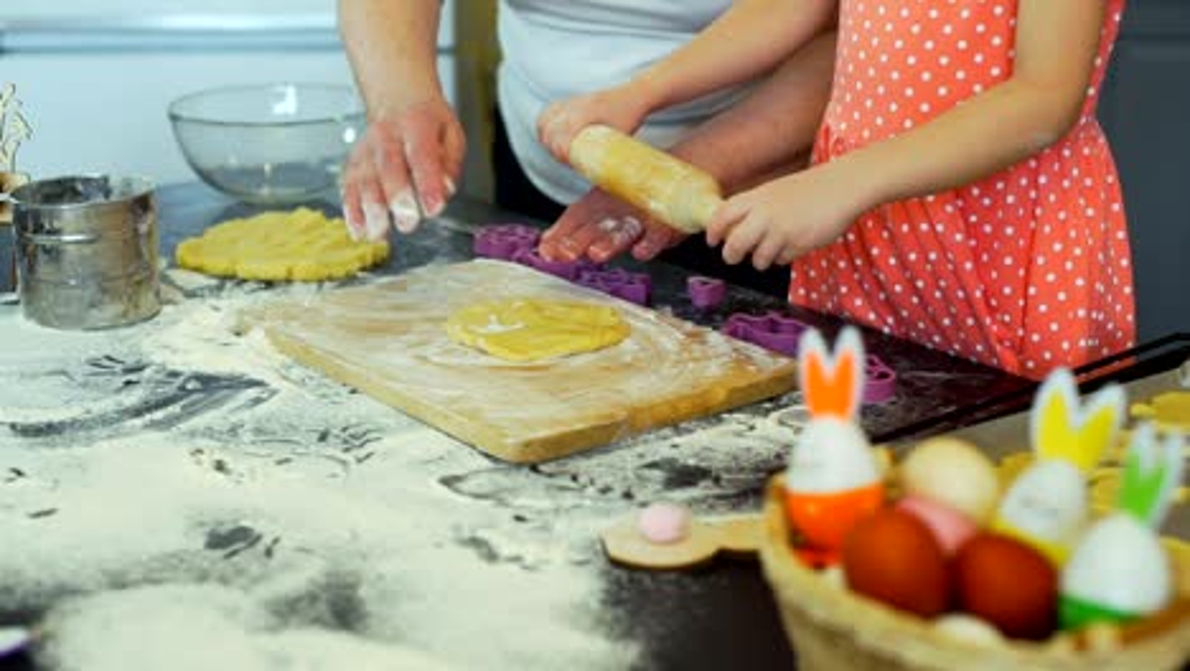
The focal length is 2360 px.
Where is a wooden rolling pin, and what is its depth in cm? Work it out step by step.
Location: (647, 179)
Opposite edges: (573, 141), (713, 212)
Size in the image = sqrt((713 - 573)^2 + (212 - 141)^2) = 157 px
Real size: about 11.4 cm
Depth = focal length * real size / size in the image = 2360 * 11.4 / 157 = 171.4 cm
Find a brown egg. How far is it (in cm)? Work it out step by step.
Location: (898, 562)
Opposite edges: (855, 527), (947, 606)
Size in the image = sqrt((947 - 855)^2 + (606 - 527)^2) = 121 px
Real size: about 6.0 cm
Depth = focal length * real size / size in the image = 2360 * 6.0 / 121 = 117.0 cm
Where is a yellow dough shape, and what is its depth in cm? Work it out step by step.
Location: (280, 247)
Opposite edges: (179, 247), (387, 247)
Size in the image = 387 - 179 = 208 px
Real size: about 17.4 cm
Depth = focal length * real size / size in the image = 2360 * 17.4 / 208 = 197.4 cm
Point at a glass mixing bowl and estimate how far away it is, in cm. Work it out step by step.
Location: (268, 138)
Opposite edges: (176, 138), (362, 133)
Size in the image = sqrt((362 - 176)^2 + (138 - 133)^2) = 186 px
Real size: about 17.0 cm
Depth = focal length * real size / size in the image = 2360 * 17.0 / 186 = 215.7 cm
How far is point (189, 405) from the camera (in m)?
1.638
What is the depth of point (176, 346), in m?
1.759
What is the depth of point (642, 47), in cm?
208.4
